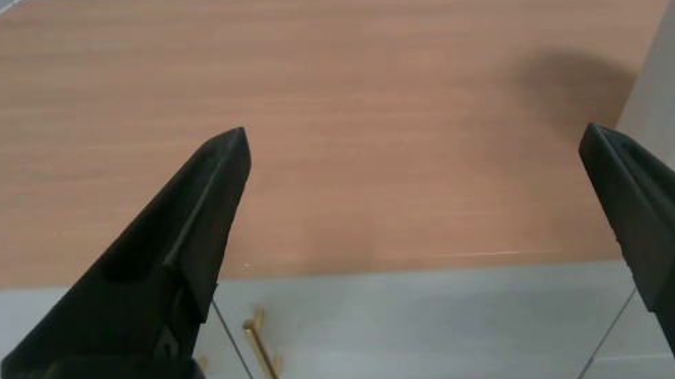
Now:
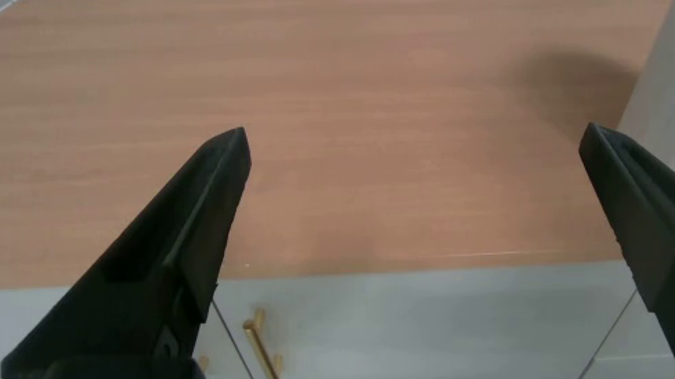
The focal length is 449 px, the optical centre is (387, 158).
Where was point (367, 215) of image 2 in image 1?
[366, 215]
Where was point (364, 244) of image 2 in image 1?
[363, 244]
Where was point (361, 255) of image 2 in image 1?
[360, 255]
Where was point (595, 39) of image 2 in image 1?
[593, 40]
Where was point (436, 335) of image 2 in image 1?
[435, 335]
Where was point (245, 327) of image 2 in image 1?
[245, 327]
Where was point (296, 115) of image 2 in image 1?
[296, 116]
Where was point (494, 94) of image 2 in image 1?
[493, 95]
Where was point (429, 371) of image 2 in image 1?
[428, 371]
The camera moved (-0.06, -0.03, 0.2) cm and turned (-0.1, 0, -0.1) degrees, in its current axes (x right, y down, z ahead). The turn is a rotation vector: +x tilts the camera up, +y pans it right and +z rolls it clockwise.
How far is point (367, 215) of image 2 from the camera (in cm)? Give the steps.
Same point in image 1: (366, 215)
Lens distortion: small
With the camera's turn undone = (366, 215) rotated by (0.1, 0, 0.1) degrees = (366, 214)
Disparity in x = 366 − 367 = -1 px, too small to triangulate
Depth ≈ 37.9 cm
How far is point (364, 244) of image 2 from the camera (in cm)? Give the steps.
Same point in image 1: (363, 244)
Lens distortion: small
With the camera's turn undone = (363, 244) rotated by (0.1, 0, 0.1) degrees = (363, 243)
Disparity in x = 363 − 364 = -1 px, too small to triangulate
Depth ≈ 35.5 cm
